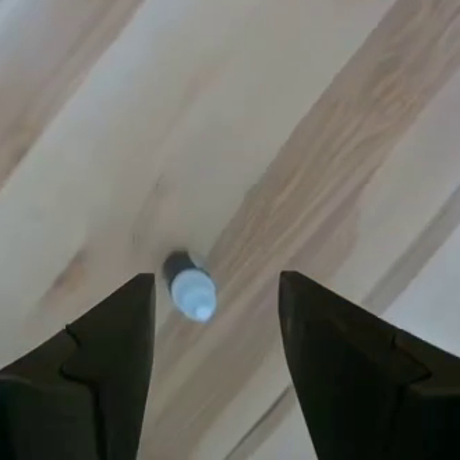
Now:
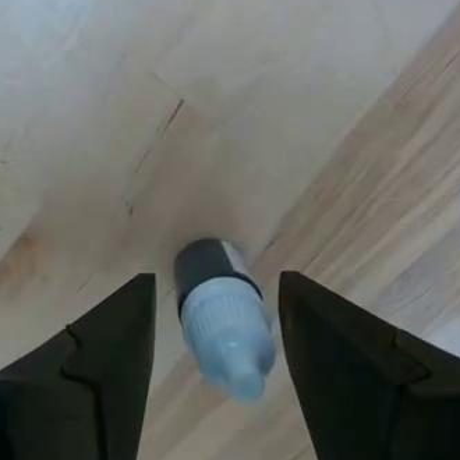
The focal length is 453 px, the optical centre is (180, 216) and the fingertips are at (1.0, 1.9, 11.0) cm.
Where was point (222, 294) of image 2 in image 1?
[190, 278]
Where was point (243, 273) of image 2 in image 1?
[199, 268]
